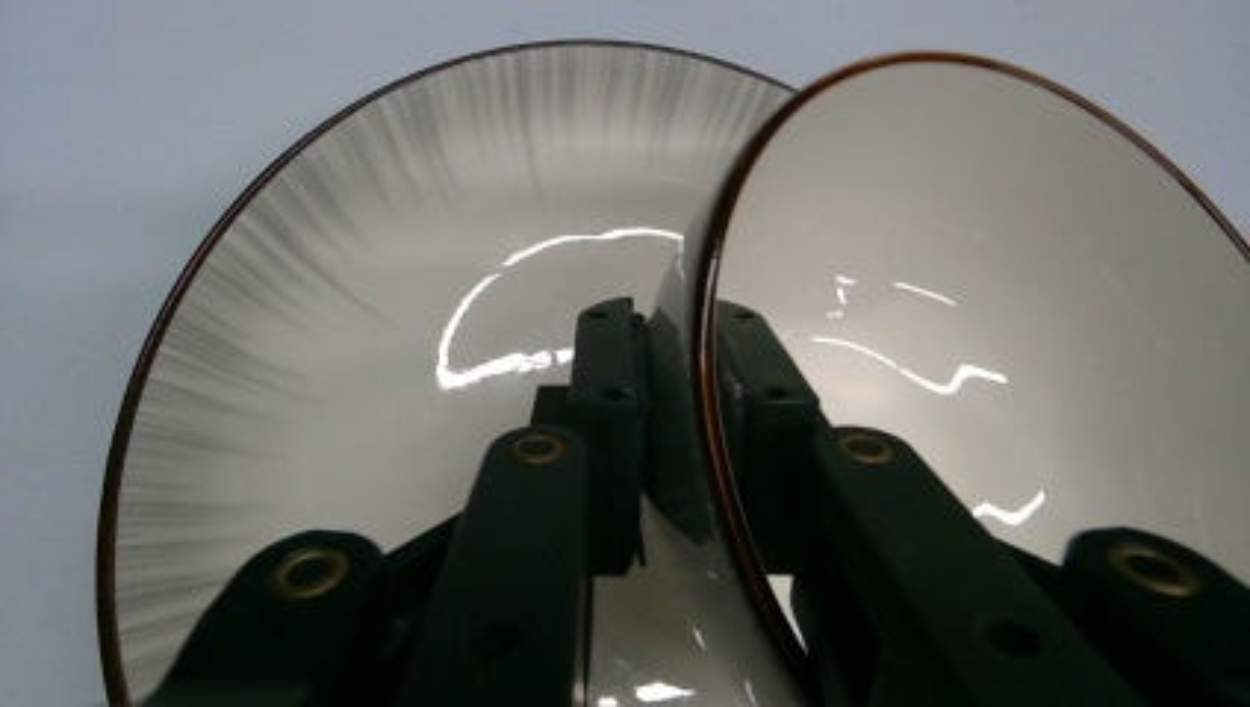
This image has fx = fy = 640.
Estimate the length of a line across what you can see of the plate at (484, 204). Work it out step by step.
Actual size ~ 13.5 cm
Opposite edges: (101, 611), (639, 48)
Apparent size = sqrt((639 - 101)**2 + (611 - 48)**2) = 779 px
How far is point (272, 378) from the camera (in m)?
0.111
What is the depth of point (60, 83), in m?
0.132
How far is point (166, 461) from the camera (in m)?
0.093
